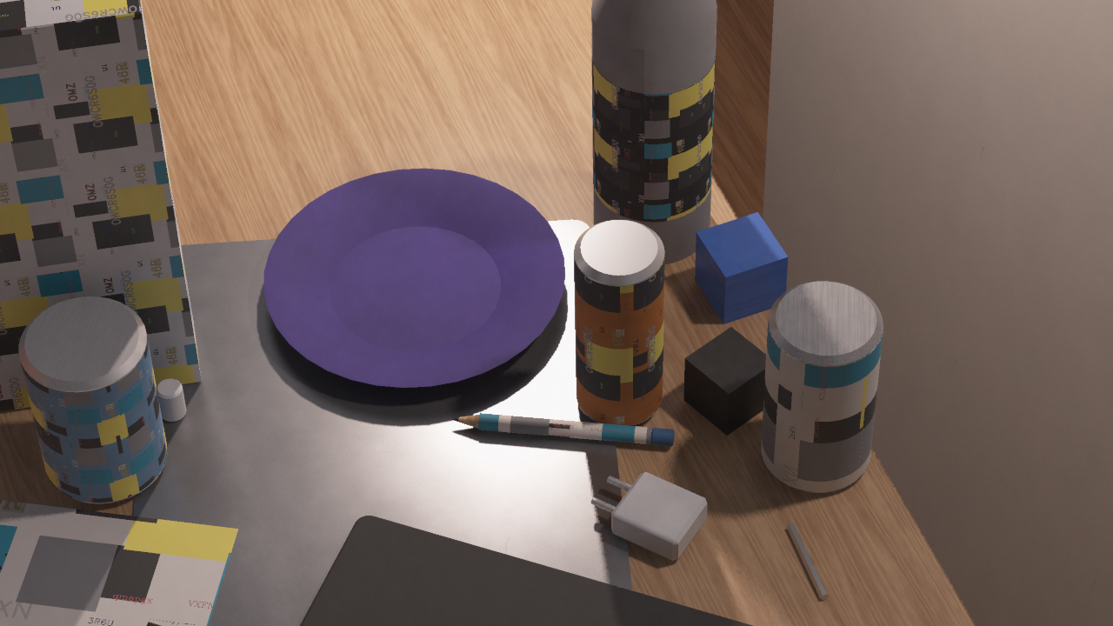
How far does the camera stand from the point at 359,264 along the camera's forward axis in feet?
6.037

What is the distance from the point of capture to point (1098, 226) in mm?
1934

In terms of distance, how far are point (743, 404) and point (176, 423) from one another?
0.347m

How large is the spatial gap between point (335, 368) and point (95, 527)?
177mm

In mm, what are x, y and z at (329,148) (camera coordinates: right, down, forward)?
(-152, -110, 1922)

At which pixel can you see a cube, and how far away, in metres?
(740, 267), 1.781 metres

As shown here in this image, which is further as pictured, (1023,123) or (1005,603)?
(1005,603)

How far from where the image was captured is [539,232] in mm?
1842

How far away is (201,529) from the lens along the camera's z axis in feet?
5.577

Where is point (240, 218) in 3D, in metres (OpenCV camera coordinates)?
(-0.207, -0.062, 1.878)

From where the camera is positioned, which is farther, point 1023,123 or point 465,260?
point 1023,123

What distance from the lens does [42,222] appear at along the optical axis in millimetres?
1656

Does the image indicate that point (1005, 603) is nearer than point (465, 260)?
No

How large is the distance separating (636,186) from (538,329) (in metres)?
0.109

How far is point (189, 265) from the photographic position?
1.848 m

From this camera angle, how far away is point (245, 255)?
6.080 feet

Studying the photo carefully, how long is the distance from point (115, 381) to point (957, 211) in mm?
778

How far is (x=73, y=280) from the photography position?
1.695 meters
